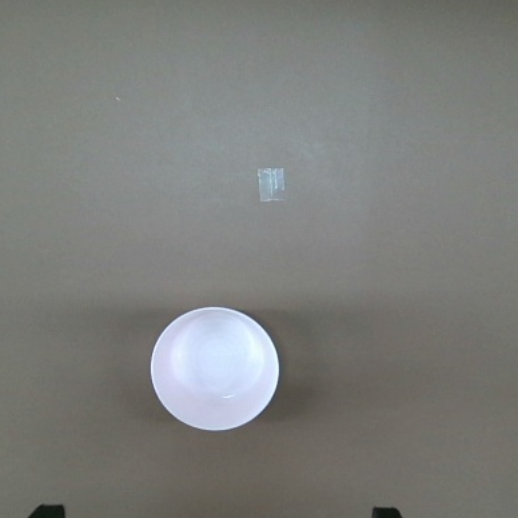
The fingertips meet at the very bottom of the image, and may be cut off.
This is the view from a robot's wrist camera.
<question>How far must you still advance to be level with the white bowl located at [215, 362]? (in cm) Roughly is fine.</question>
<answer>Looks like 36 cm.</answer>
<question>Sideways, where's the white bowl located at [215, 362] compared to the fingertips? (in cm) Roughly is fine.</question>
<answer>Approximately 3 cm to the left.</answer>
